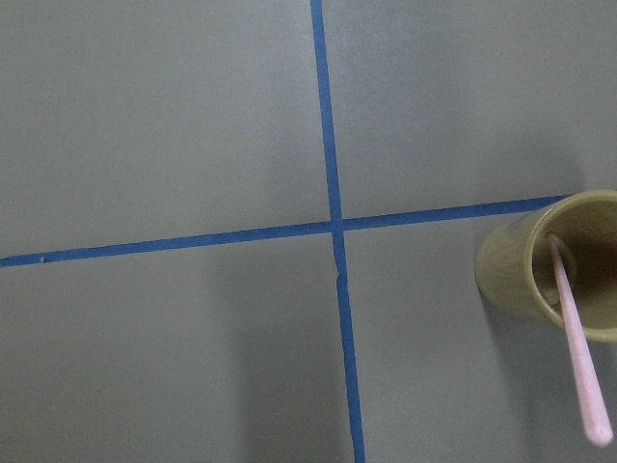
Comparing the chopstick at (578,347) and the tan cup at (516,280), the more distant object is the tan cup.
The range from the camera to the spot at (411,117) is 0.392 meters.
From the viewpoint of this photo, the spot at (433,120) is 0.389 meters away.
